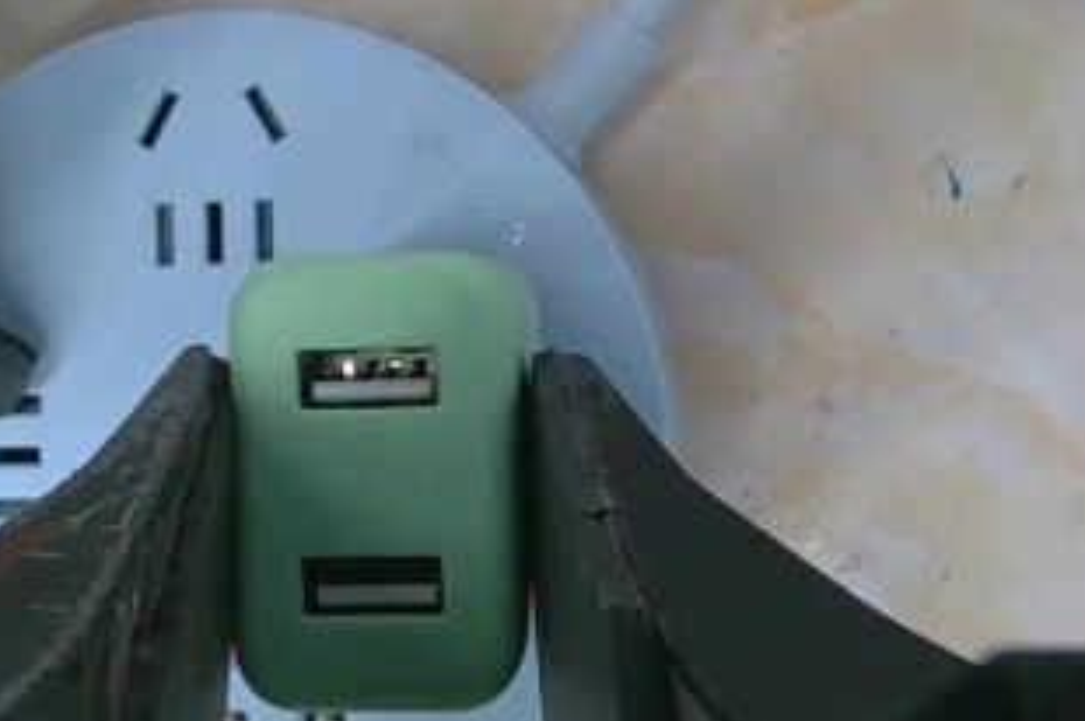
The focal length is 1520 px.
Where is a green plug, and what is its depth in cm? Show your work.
Location: (383, 337)
Opposite edges: (385, 257), (385, 708)
Size in pixels = 708 - 257 = 451 px
Physical size ≈ 3.9 cm
Distance = focal length · physical size / size in pixels = 1520 · 3.9 / 451 = 13.1 cm
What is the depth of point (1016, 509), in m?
0.207
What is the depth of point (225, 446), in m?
0.124
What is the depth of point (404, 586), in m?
0.130
